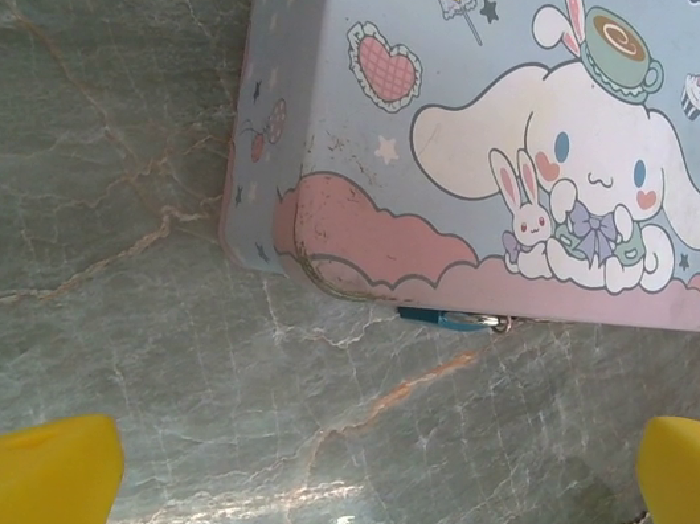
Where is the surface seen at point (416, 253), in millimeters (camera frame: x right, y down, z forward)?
(15, -2, 116)

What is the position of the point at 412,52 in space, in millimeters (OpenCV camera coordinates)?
(14, -46, 113)

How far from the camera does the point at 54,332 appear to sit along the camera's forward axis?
0.150 m

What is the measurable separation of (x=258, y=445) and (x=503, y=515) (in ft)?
0.413

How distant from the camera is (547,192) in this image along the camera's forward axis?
0.134 meters

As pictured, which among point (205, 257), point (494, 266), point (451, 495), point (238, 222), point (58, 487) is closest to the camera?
point (58, 487)

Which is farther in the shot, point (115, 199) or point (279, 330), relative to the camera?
point (279, 330)

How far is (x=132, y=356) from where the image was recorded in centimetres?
16.0

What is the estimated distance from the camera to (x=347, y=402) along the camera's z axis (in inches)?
7.67

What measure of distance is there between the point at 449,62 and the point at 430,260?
0.046 metres

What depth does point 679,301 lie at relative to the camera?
16.5 centimetres

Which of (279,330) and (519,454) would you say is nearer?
(279,330)

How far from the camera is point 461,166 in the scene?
0.396 ft

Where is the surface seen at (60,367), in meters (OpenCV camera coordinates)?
(-0.082, 0.030, 0.151)

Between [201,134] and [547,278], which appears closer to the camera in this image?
[547,278]

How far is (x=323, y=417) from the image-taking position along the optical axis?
19.0 cm

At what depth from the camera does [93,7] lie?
0.494 ft

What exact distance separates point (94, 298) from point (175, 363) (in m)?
0.031

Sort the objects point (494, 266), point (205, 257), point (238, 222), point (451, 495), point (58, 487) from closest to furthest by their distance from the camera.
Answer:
point (58, 487) → point (494, 266) → point (238, 222) → point (205, 257) → point (451, 495)

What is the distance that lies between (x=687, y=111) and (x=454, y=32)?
9.6 cm

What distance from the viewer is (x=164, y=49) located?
0.525 ft

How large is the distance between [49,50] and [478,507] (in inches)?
9.14

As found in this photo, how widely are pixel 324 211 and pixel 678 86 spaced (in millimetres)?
131
